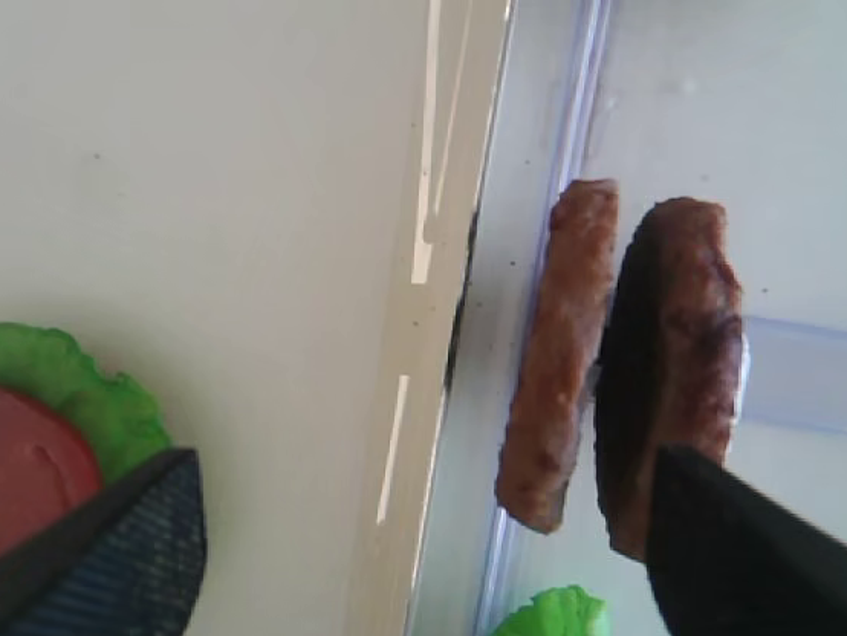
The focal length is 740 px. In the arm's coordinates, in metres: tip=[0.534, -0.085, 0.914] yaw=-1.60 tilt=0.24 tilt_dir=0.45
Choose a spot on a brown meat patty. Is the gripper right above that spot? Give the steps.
Brown meat patty: at (537, 459)
Going straight down, the gripper lands at: (467, 355)
Error right in the image ≈ 0.019 m
Error up in the image ≈ -0.005 m
Image right, in the arm's axes = (cos(yaw), sin(yaw)) = (cos(-1.60), sin(-1.60)) = (-0.029, -1.000)
Image up, in the arm's axes = (-sin(yaw), cos(yaw)) = (1.000, -0.029)
Move = error right · image right + error up · image up = 0.019 · (-0.029, -1.000) + (-0.005) · (1.000, -0.029) = (-0.006, -0.019) m
Target = tip + move = (0.534, -0.085) + (-0.006, -0.019) = (0.528, -0.104) m
Distance to move = √((-0.006)² + (-0.019)²) = 0.01992 m
Lined up (within 0.02 m)? 0.01992 < 0.02, so yes
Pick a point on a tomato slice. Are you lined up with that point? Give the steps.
Tomato slice: at (14, 467)
Going straight down, the gripper lands at: (467, 355)
Error right in the image ≈ -0.140 m
Error up in the image ≈ -0.033 m
Image right, in the arm's axes = (cos(yaw), sin(yaw)) = (cos(-1.60), sin(-1.60)) = (-0.029, -1.000)
Image up, in the arm's axes = (-sin(yaw), cos(yaw)) = (1.000, -0.029)
Move = error right · image right + error up · image up = -0.140 · (-0.029, -1.000) + (-0.033) · (1.000, -0.029) = (-0.029, 0.141) m
Target = tip + move = (0.534, -0.085) + (-0.029, 0.141) = (0.505, 0.056) m
Distance to move = √((-0.029)² + 0.141²) = 0.144 m
Lined up (within 0.02 m)? 0.144 ≥ 0.02, so no
